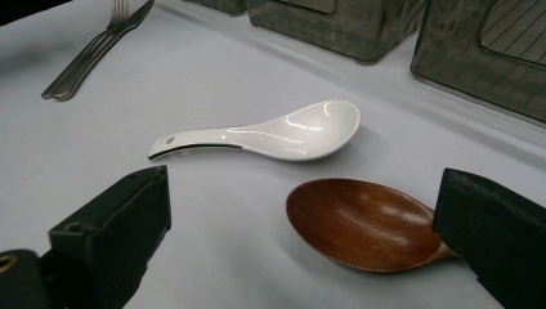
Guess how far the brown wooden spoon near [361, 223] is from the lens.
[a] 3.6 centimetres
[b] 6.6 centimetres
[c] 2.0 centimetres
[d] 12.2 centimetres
d

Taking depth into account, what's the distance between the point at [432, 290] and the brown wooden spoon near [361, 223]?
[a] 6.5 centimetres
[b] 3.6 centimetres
b

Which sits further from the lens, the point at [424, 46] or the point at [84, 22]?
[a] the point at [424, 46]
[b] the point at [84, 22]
b

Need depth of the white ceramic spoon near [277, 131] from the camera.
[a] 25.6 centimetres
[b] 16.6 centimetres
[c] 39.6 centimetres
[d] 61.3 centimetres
b

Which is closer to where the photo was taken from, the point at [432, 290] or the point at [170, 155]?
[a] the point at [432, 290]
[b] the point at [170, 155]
a

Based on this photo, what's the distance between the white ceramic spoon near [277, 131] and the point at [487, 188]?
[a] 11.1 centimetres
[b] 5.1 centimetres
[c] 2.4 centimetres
a

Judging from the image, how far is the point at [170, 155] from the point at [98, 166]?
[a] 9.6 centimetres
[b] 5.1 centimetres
b

